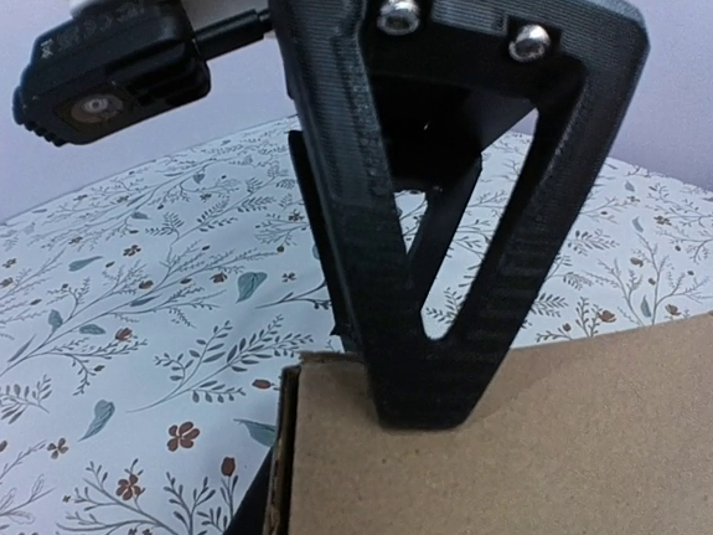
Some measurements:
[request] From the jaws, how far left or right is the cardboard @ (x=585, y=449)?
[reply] Right: 47 millimeters.
